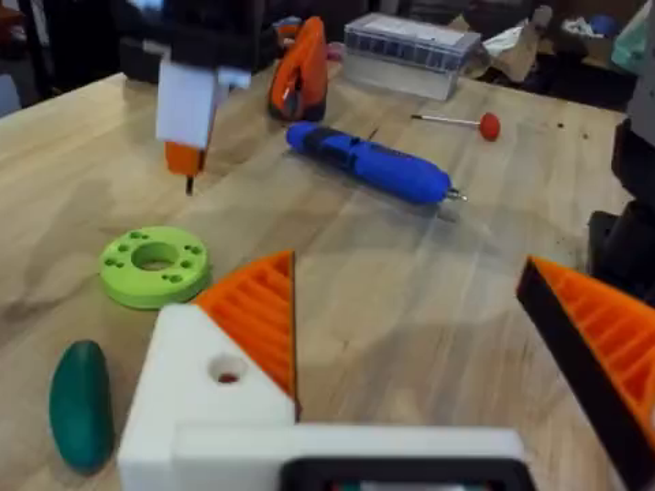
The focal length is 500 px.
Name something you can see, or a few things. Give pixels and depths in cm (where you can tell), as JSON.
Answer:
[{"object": "clear box", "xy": [411, 38]}, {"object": "red handle", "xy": [490, 127], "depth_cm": 71.6}]

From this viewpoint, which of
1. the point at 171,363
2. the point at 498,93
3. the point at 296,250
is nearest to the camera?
the point at 171,363

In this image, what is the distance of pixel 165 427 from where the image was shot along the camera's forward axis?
0.371 feet

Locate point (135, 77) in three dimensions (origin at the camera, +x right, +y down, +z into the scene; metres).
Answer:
(-0.296, -0.260, 0.750)

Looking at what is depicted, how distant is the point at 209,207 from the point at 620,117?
70.9 centimetres

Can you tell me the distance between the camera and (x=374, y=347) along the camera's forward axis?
0.38 m

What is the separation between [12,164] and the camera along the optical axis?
1.721 ft

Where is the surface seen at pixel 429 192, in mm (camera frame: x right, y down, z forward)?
(106, -55, 531)

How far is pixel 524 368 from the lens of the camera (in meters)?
0.38

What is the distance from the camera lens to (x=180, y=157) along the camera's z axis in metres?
0.32

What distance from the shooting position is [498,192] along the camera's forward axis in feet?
1.96

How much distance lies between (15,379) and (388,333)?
0.876 feet

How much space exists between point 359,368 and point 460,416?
2.92 inches

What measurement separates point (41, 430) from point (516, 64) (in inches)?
62.44

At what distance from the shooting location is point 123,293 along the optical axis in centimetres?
36.9

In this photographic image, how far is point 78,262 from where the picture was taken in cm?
41.3

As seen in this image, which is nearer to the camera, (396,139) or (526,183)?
(526,183)

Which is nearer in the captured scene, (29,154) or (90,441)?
(90,441)
